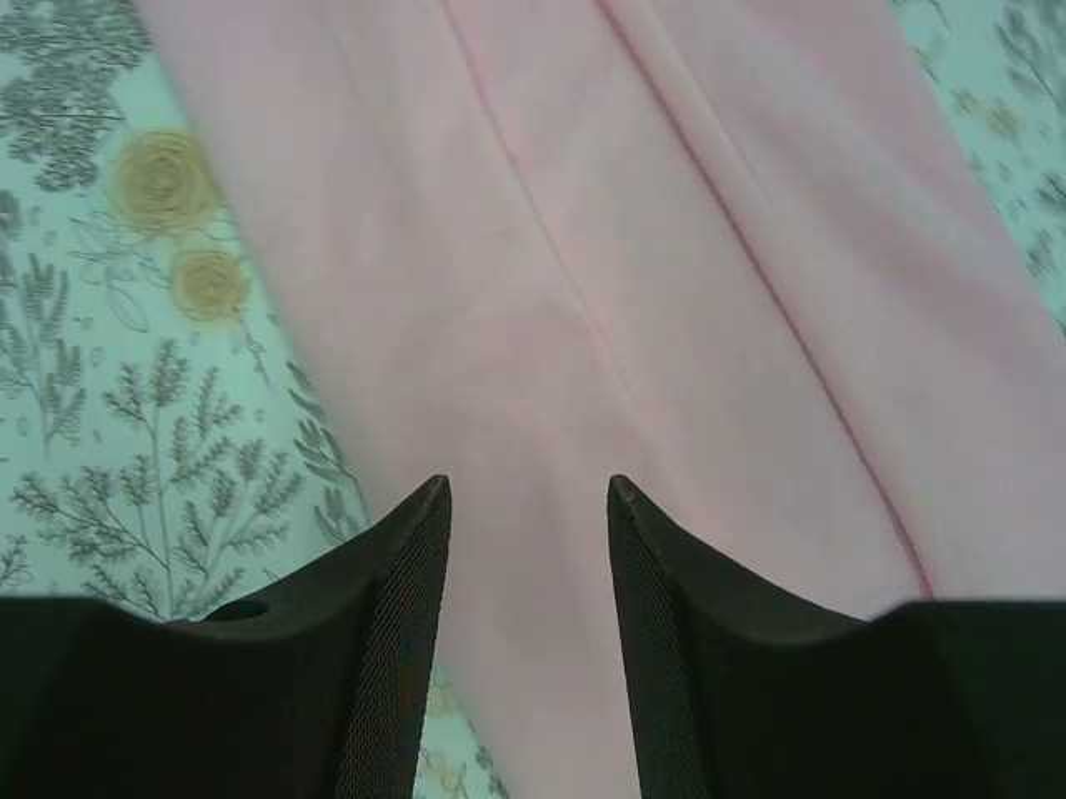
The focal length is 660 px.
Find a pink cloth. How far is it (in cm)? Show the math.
Position in the image: (683, 245)
Edges: (333, 424), (950, 135)
Apparent size = sqrt((950 - 333)**2 + (424 - 135)**2) = 681 px
True size ~ 25.9 cm
Distance from the camera = focal length * true size / apparent size = 660 * 25.9 / 681 = 25.1 cm
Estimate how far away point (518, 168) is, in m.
0.245
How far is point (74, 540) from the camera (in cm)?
23.8
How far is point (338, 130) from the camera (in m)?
0.244
